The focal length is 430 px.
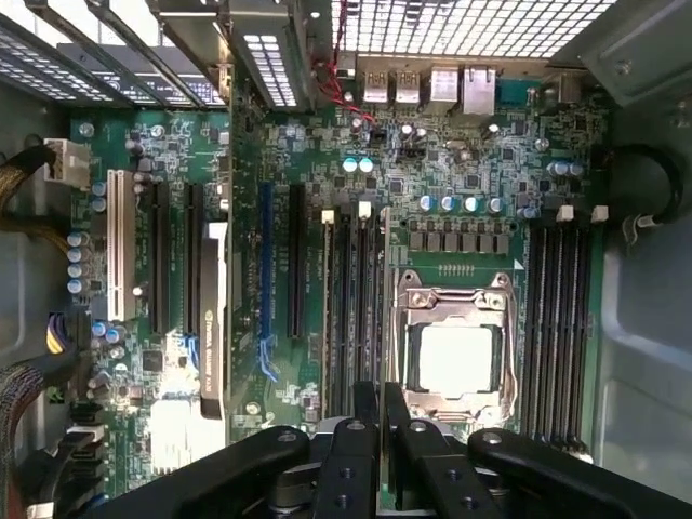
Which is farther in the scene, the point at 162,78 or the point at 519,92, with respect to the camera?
the point at 519,92

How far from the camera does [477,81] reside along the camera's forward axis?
222mm

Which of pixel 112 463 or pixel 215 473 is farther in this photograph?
pixel 112 463

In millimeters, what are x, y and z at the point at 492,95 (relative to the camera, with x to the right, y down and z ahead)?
(78, -89, 223)

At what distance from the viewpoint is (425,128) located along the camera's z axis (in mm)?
252

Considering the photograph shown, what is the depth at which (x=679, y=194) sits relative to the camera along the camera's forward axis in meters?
0.20

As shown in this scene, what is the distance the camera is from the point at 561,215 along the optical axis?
0.781 ft

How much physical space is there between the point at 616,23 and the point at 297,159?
16.4 centimetres

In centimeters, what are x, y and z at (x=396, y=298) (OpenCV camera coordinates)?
(3.0, 2.1, 25.4)

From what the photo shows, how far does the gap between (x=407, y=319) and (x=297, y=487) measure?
0.17m

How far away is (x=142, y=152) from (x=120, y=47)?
3.37 inches

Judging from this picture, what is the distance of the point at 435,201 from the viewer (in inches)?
10.00

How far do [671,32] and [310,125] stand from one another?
0.17 meters

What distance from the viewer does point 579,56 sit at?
0.21m

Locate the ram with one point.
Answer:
(383,314)

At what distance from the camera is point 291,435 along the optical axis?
0.333 ft

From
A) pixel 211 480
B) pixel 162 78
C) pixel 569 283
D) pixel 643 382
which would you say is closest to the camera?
pixel 211 480

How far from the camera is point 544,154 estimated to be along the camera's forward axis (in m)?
0.26

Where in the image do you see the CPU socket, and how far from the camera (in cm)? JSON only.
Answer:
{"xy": [453, 357], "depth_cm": 25.3}
